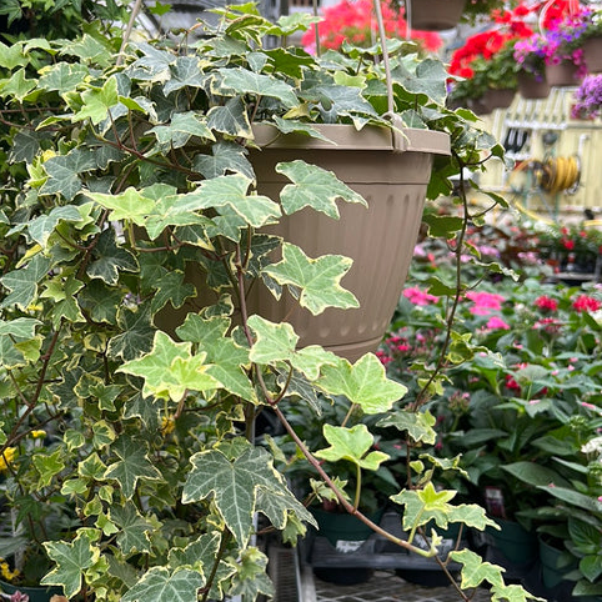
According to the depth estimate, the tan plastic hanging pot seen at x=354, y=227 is 972 mm from the camera.
